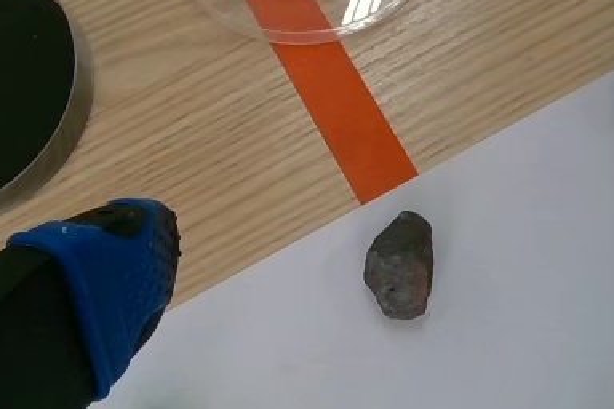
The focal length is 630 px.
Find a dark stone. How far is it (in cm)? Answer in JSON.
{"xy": [400, 258], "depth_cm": 16.2}
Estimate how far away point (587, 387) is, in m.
0.179
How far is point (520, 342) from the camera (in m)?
0.182
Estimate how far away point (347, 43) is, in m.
0.203
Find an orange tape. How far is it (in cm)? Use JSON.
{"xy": [362, 141], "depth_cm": 19.5}
